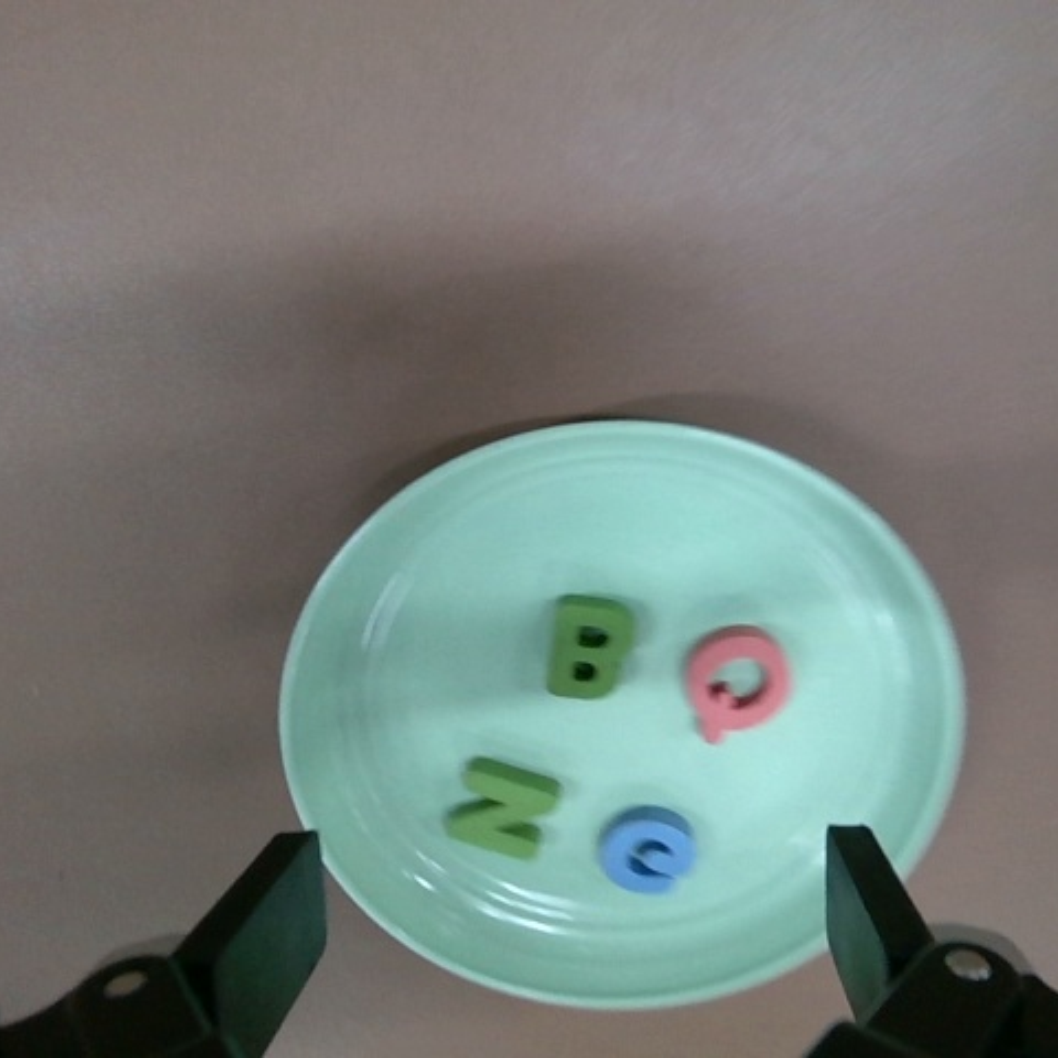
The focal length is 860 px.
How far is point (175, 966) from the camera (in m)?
0.110
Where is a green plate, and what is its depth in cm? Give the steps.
Pixel: (706, 530)
Edges: (283, 715), (962, 715)
Apparent size = 962 − 283 = 679 px
Real size ≈ 19.6 cm
Distance from the camera = focal length × real size / apparent size = 860 × 19.6 / 679 = 24.8 cm
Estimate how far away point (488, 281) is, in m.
0.230
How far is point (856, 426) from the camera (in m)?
0.245
